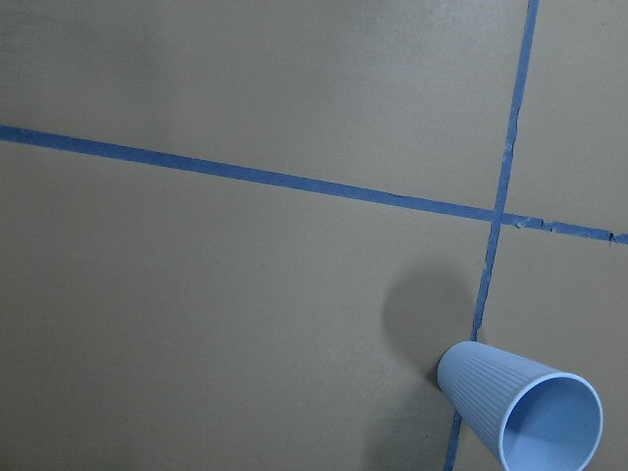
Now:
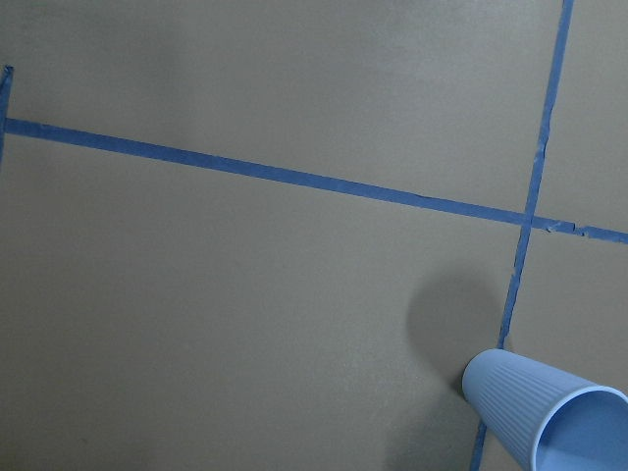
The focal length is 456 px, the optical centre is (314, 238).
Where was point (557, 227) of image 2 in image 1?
[526, 223]
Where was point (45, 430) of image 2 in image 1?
[30, 427]
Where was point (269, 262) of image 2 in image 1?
[248, 260]
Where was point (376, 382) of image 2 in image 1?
[354, 375]
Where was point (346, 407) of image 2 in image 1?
[325, 400]
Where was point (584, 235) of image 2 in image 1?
[552, 230]
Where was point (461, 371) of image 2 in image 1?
[436, 363]
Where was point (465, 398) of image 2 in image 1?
[440, 389]
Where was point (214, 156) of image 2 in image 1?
[192, 158]
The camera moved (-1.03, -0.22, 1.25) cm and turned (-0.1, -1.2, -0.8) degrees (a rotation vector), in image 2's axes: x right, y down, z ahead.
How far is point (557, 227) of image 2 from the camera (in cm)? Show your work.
In image 1: (526, 223)
Lens distortion: small
Without the rotation = (526, 223) rotated by (0.1, 1.2, 0.8) degrees = (538, 225)
Disparity in x = 538 - 557 = -19 px
Pixels from centre = 538 - 314 = 224 px
Depth = (focal length × move right - pixels from centre × move ahead) / disparity = (456 × (-1.03) - 224 × 1.25) / (-19) = (-469.68 - 280) / (-19) = -749.68 / (-19) = 39.5 cm
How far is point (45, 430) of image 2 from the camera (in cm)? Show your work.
In image 1: (30, 427)
Lens distortion: small
Without the rotation = (30, 427) rotated by (0.1, 1.2, 0.8) degrees = (41, 420)
Disparity in y = 420 - 430 = -10 px
Pixels from centre = 420 - 238 = 182 px
Depth = (focal length × move down - pixels from centre × move ahead) / disparity = (456 × (-0.22) - 182 × 1.25) / (-10) = (-100.32 - 227.5) / (-10) = -327.82 / (-10) = 32.8 cm
